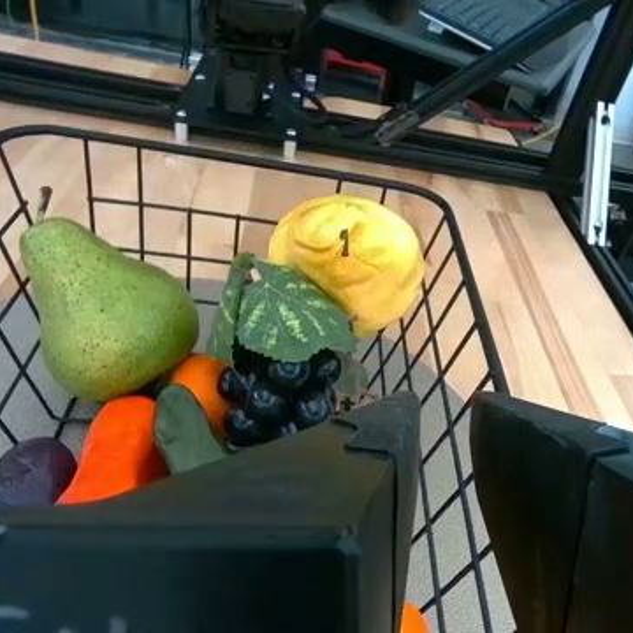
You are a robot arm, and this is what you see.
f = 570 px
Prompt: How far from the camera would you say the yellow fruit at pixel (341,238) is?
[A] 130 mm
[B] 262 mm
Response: B

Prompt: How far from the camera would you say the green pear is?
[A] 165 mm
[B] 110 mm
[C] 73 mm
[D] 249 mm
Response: D

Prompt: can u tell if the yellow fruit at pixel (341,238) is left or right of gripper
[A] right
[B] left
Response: B

